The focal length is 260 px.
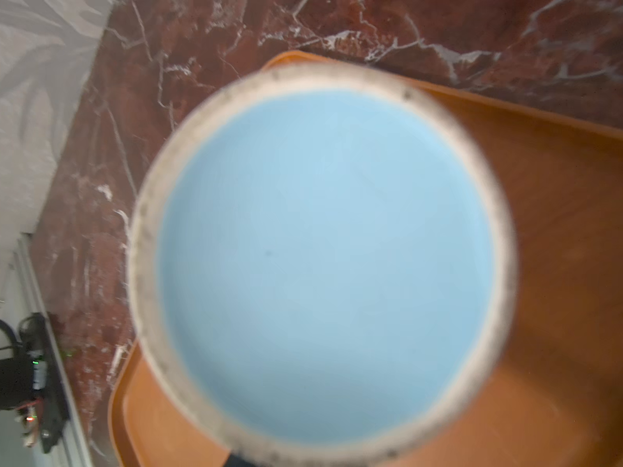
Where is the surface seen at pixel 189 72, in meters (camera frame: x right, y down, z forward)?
(-0.139, -0.170, 0.288)

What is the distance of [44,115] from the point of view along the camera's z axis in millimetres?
458

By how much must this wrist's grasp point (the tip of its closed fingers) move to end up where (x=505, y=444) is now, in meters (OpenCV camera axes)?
(0.096, 0.038, 0.032)

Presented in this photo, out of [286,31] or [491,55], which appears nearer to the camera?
[491,55]

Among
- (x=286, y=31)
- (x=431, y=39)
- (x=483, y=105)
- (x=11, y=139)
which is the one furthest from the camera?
(x=11, y=139)

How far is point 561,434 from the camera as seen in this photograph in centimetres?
11.9

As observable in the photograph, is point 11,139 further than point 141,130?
Yes

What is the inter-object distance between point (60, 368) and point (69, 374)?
3.1 centimetres

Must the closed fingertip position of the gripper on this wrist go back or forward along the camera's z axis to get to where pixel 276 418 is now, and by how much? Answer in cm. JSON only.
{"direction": "back", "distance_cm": 2.4}

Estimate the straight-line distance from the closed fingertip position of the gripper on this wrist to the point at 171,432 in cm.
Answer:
21.2

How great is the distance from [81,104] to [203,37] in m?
0.32

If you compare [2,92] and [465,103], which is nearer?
[465,103]

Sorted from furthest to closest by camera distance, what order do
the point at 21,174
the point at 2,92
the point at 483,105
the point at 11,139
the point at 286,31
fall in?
the point at 21,174 → the point at 11,139 → the point at 2,92 → the point at 286,31 → the point at 483,105

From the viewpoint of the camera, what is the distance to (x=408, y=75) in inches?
6.78

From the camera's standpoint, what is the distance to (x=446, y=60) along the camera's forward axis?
0.535 feet

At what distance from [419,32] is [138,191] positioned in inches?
12.59

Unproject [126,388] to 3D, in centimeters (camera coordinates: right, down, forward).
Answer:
(-19.7, 15.4, 26.2)

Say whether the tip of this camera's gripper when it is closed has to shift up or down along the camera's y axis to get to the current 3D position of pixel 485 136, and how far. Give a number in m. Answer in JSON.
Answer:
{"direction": "up", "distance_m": 0.099}

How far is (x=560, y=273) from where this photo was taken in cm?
12.6

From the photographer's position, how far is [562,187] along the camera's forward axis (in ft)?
0.42

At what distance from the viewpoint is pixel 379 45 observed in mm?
184

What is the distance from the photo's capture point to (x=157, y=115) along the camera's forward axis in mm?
308

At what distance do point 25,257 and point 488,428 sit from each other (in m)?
0.74

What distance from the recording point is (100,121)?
0.39 meters

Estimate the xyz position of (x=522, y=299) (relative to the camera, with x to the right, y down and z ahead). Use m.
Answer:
(0.097, 0.029, 0.130)

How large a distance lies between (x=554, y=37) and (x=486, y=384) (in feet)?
0.53

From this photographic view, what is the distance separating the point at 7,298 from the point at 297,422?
78.4 centimetres
